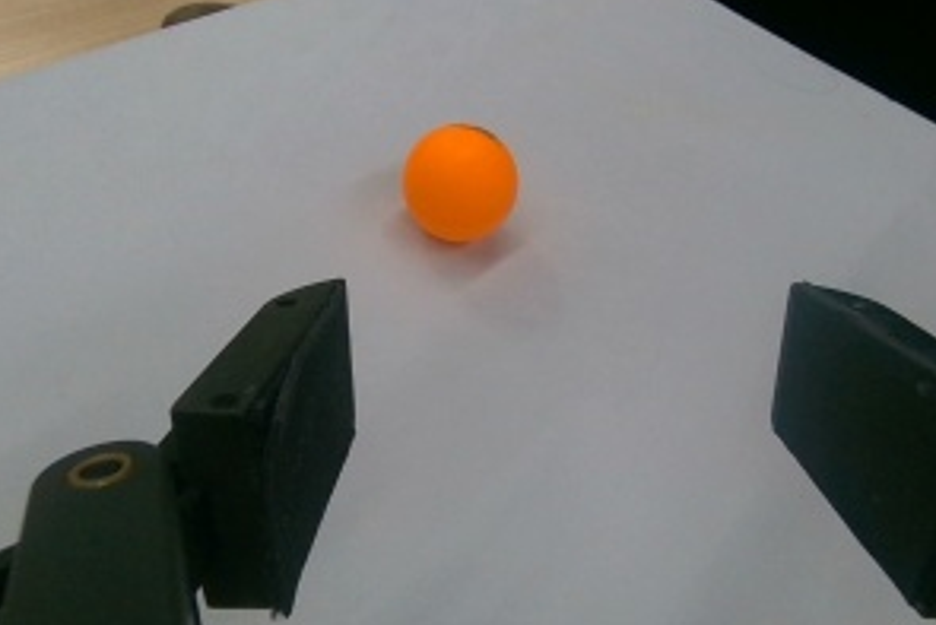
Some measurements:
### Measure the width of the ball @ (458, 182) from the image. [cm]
Somewhere near 4.0 centimetres.

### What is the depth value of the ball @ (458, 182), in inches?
Looks like 9.0 inches.

